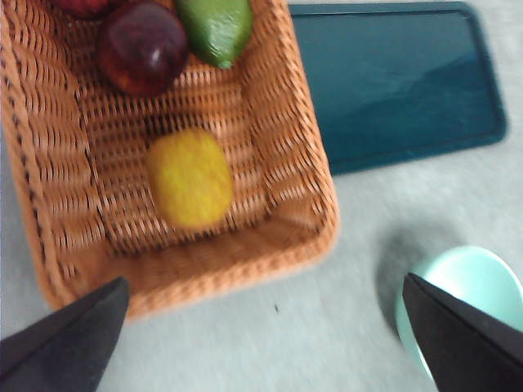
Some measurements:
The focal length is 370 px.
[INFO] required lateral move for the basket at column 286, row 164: Right
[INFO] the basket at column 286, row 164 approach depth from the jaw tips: 7 in
